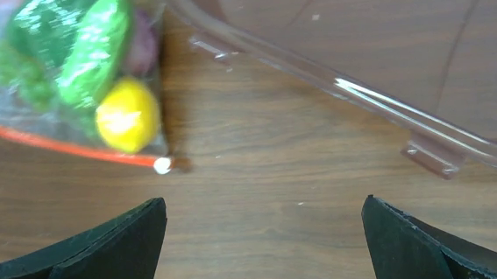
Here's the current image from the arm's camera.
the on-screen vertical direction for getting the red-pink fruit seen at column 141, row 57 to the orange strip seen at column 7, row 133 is down
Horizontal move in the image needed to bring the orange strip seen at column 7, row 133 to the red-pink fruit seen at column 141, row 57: right.
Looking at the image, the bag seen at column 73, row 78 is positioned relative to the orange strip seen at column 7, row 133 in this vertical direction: up.
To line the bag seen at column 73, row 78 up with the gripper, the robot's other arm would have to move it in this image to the right.
